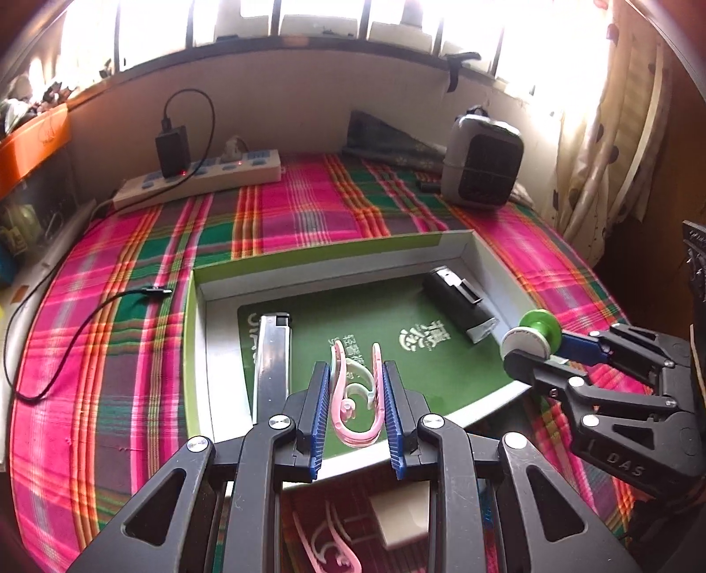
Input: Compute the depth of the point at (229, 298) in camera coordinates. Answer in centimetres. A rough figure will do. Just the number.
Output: 19
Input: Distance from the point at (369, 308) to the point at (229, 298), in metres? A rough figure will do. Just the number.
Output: 0.11
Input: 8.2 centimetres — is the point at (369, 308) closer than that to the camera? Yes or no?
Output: No
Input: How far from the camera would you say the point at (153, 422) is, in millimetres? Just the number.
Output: 125
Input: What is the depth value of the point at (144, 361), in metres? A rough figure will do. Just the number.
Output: 0.15
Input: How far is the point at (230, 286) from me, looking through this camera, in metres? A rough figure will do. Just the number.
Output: 0.19
